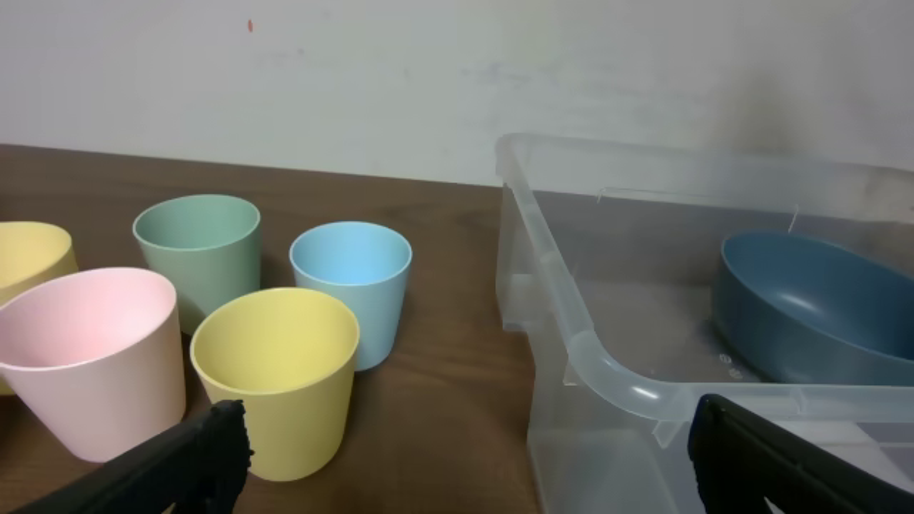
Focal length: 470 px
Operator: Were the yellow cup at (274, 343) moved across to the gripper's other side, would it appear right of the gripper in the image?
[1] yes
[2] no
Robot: 1
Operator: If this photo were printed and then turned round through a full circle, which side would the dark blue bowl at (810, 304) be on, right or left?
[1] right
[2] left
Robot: 1
